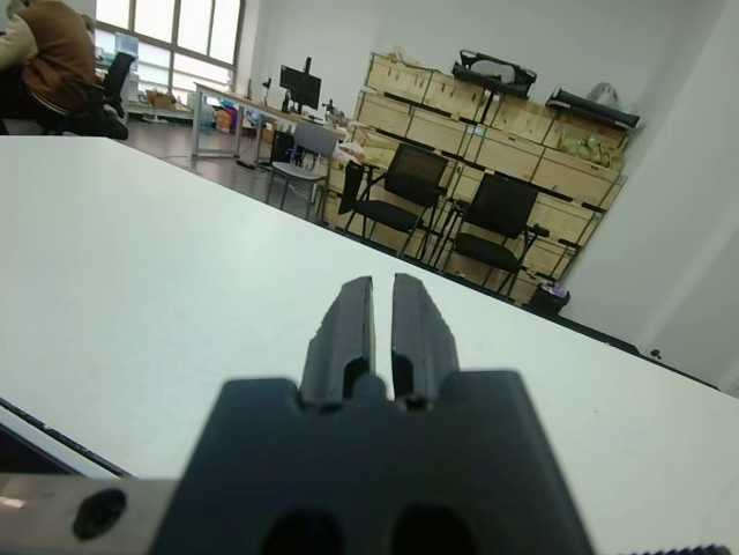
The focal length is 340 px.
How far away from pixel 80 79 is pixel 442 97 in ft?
8.177

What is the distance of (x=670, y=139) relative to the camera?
7.547 ft

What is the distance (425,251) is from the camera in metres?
2.919

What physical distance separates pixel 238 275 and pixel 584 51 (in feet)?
11.664

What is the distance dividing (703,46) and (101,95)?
12.572ft

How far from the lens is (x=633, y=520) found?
27.9cm

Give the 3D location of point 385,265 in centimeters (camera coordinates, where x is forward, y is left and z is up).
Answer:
(63.5, -0.7, 5.8)

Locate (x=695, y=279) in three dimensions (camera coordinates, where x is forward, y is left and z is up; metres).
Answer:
(2.345, -2.183, 0.122)

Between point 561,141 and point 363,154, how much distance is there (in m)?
1.637

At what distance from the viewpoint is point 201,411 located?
244mm

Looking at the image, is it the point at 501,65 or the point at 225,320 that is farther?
the point at 501,65

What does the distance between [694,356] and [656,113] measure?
1.765 metres

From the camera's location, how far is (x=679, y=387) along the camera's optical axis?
55.5 centimetres

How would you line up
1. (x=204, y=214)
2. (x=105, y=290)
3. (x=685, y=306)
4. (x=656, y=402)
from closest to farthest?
1. (x=105, y=290)
2. (x=656, y=402)
3. (x=204, y=214)
4. (x=685, y=306)

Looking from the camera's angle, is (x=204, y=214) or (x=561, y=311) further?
(x=561, y=311)

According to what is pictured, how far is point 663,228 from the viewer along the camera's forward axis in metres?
2.389

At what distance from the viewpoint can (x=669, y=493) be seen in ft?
1.060

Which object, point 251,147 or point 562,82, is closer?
point 562,82

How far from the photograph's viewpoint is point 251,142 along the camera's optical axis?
4.600 metres

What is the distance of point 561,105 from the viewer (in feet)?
8.885

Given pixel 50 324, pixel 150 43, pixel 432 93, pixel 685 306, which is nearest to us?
pixel 50 324

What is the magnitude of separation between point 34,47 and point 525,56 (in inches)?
130.44

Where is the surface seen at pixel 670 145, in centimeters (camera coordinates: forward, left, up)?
(230.9, -198.2, 103.9)
